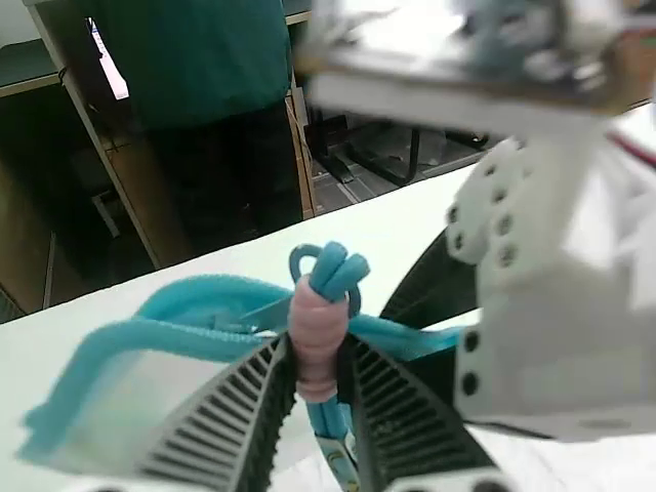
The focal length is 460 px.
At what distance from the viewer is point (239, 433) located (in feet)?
0.29

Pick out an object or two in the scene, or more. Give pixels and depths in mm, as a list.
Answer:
- pink bead (313, 318): 123 mm

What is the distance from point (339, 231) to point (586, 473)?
344 millimetres

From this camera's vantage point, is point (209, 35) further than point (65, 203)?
No

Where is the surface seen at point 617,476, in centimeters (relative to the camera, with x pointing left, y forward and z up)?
(-19.2, 30.7, -15.3)

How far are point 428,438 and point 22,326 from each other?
55.6 centimetres

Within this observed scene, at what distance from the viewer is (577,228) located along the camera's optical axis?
10.5 cm

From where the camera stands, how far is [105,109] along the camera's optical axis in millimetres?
1306

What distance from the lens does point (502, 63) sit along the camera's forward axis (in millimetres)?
96

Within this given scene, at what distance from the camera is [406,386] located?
10.2 centimetres

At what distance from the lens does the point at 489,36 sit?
3.81 inches

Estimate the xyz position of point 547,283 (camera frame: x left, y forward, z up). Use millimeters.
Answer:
(-51, 108, -9)

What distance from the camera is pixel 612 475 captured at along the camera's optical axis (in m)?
0.31

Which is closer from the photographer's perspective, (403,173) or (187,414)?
(187,414)

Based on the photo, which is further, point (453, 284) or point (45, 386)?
point (45, 386)

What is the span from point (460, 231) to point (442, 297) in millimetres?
34

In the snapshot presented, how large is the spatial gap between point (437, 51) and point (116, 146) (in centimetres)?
141.7

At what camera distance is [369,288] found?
47.8 cm
